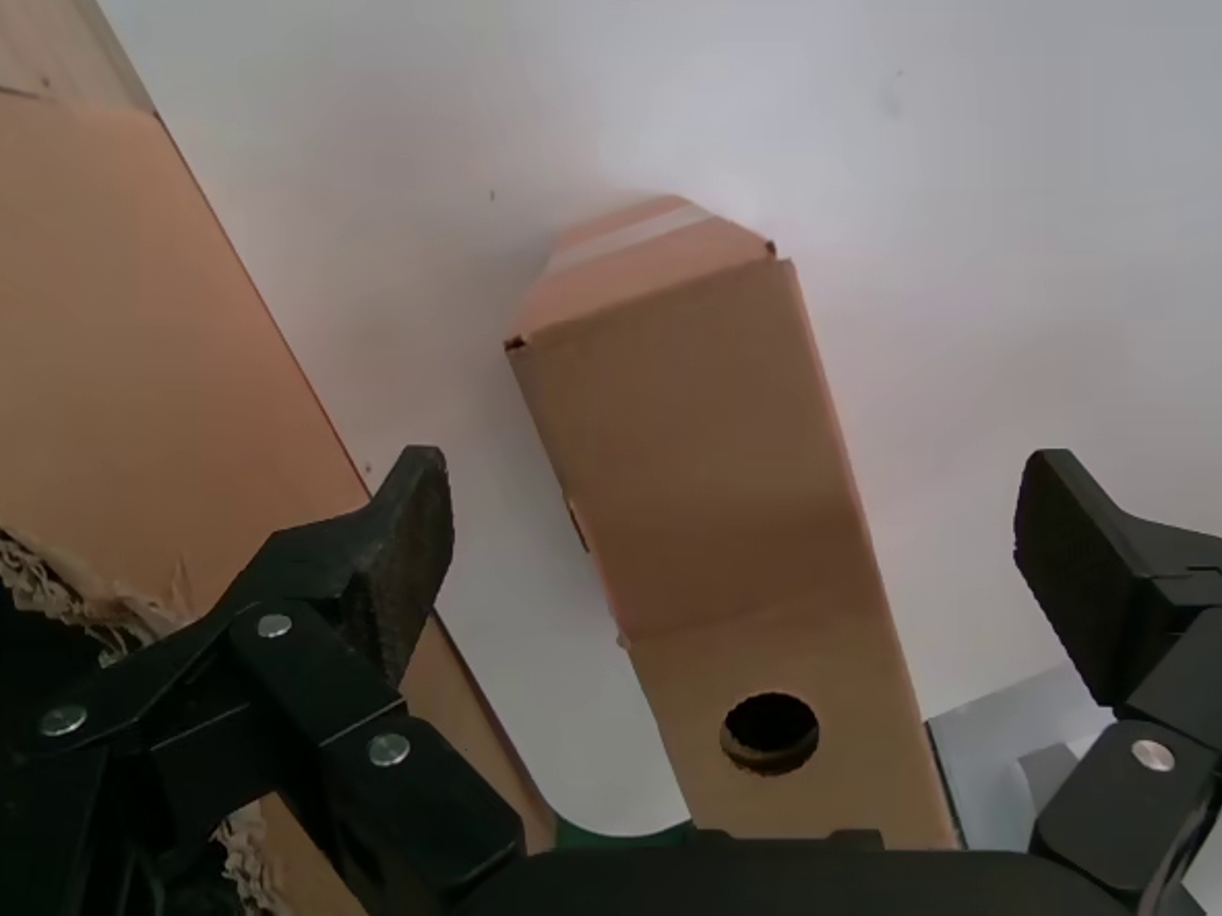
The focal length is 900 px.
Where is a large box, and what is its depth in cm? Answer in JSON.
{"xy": [664, 358], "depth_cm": 15.6}
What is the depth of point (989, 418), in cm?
44.4
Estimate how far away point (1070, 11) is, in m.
0.379
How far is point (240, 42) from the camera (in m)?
0.350
